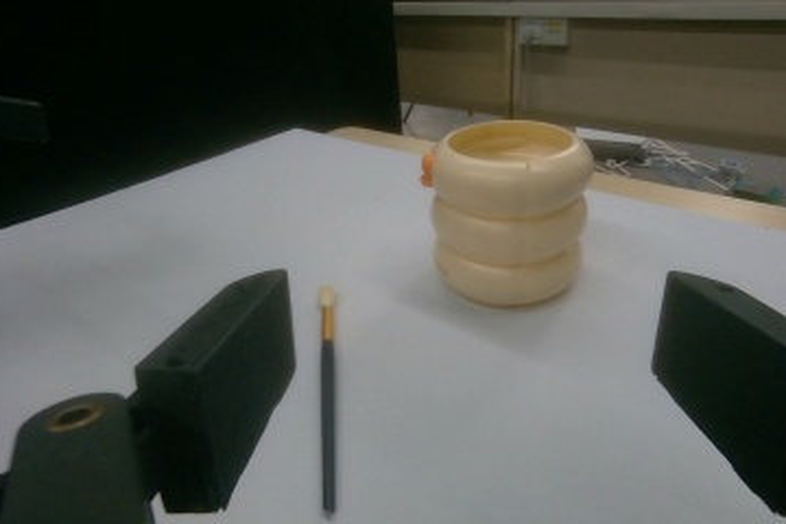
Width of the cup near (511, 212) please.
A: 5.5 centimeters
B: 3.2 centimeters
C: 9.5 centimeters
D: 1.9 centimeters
C
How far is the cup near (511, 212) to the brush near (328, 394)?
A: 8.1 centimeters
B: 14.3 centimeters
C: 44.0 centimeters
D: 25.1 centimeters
B
